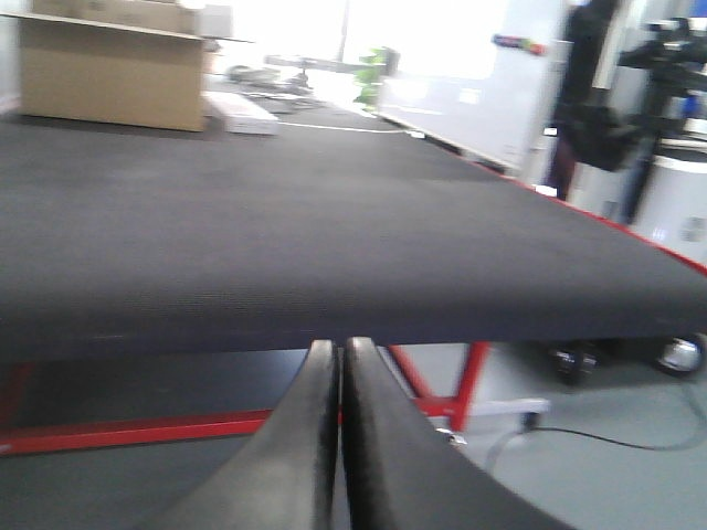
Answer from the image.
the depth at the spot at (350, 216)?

Somewhere near 89.0 cm.

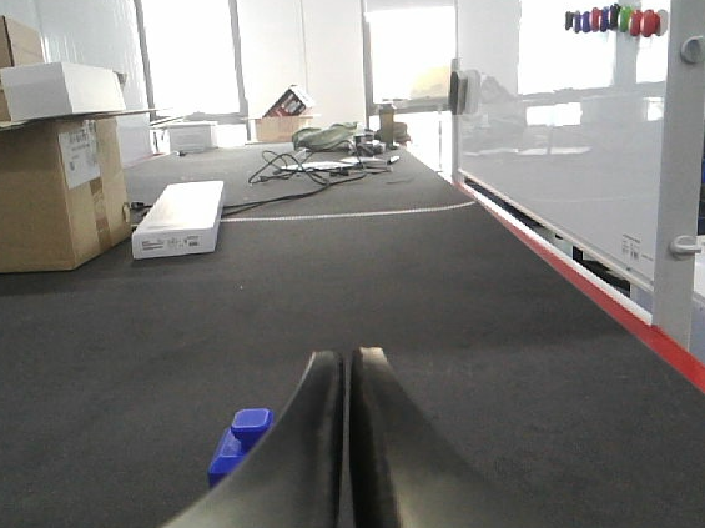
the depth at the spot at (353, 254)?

Somewhere near 102.1 cm.

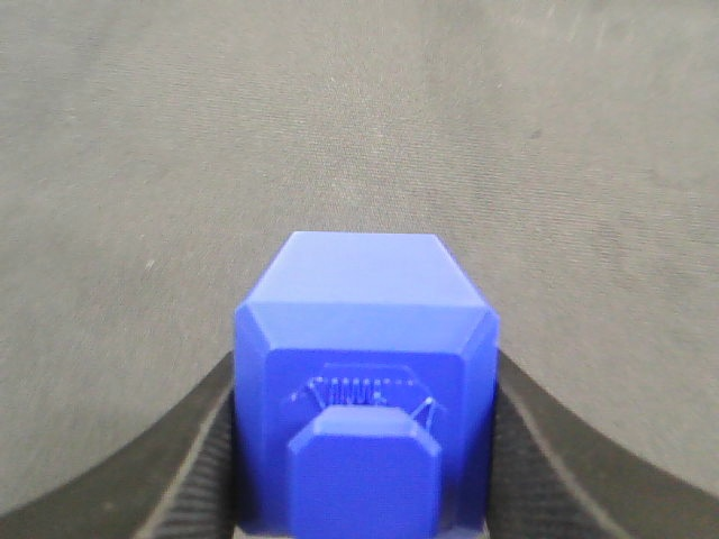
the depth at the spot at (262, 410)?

Somewhere near 9.1 cm.

